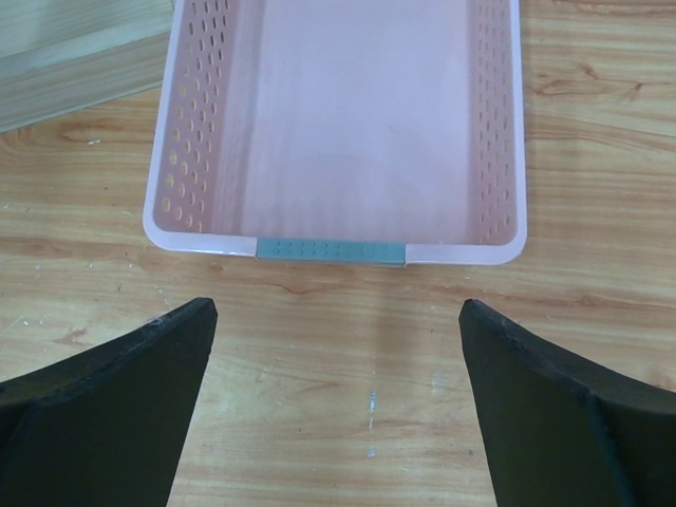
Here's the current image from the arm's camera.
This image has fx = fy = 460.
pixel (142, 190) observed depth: 14 in.
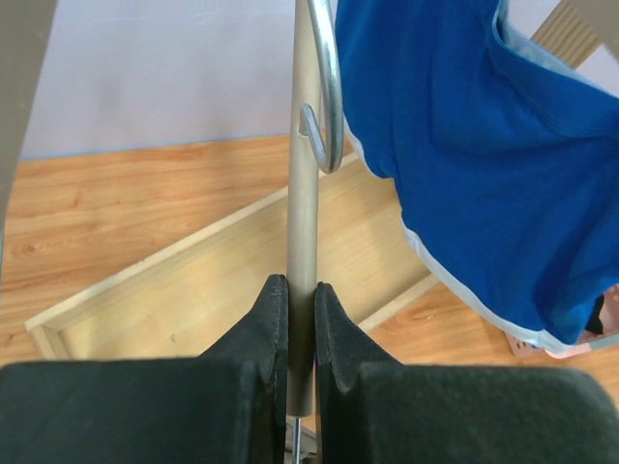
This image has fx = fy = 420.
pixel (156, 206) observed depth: 25 in.
